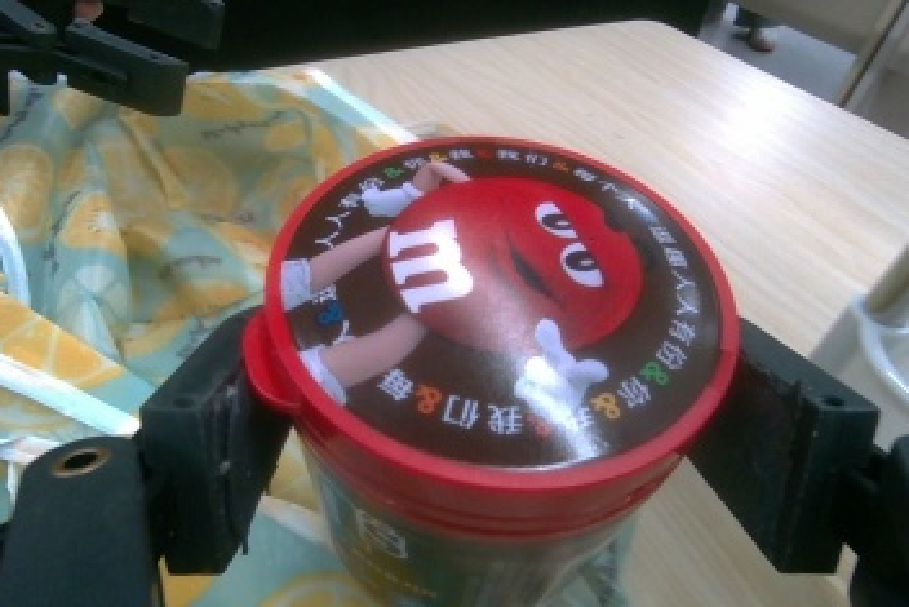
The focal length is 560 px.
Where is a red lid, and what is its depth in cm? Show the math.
Location: (491, 344)
Opposite edges: (286, 231), (698, 429)
Apparent size = √((698 − 286)² + (429 − 231)²) = 457 px
True size ≈ 6.1 cm
Depth = focal length × true size / apparent size = 560 × 6.1 / 457 = 7.5 cm
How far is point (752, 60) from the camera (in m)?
2.27
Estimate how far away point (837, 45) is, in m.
1.51
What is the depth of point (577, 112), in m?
0.41
